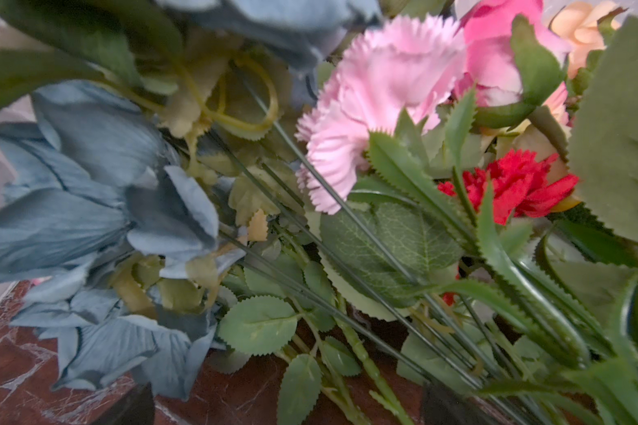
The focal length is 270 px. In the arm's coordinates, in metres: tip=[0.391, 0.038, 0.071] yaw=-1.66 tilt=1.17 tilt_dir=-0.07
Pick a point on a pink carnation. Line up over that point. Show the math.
Pink carnation: pixel (401, 66)
Going straight down, the gripper lands at: (291, 416)
Error right in the picture ≈ 0.037 m
Error up in the picture ≈ 0.067 m
Picture right, in the arm's axes = (cos(yaw), sin(yaw)) = (cos(-1.66), sin(-1.66)) = (-0.089, -0.996)
Picture up, in the arm's axes = (-sin(yaw), cos(yaw)) = (0.996, -0.089)
Move = error right · picture right + error up · picture up = 0.037 · (-0.089, -0.996) + 0.067 · (0.996, -0.089) = (0.063, -0.043) m
Goal = tip + move = (0.391, 0.038) + (0.063, -0.043) = (0.454, -0.005) m
Length of the move = √(0.063² + (-0.043)²) = 0.076 m
Lined up already (within 0.02 m)? 0.076 ≥ 0.02, so no
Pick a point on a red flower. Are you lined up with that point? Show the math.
Red flower: pixel (515, 174)
Going straight down, the gripper lands at: (291, 416)
Error right in the picture ≈ 0.090 m
Error up in the picture ≈ 0.063 m
Picture right, in the arm's axes = (cos(yaw), sin(yaw)) = (cos(-1.66), sin(-1.66)) = (-0.089, -0.996)
Picture up, in the arm's axes = (-sin(yaw), cos(yaw)) = (0.996, -0.089)
Move = error right · picture right + error up · picture up = 0.090 · (-0.089, -0.996) + 0.063 · (0.996, -0.089) = (0.055, -0.095) m
Goal = tip + move = (0.391, 0.038) + (0.055, -0.095) = (0.446, -0.057) m
Length of the move = √(0.055² + (-0.095)²) = 0.110 m
Lined up (within 0.02 m)? 0.110 ≥ 0.02, so no
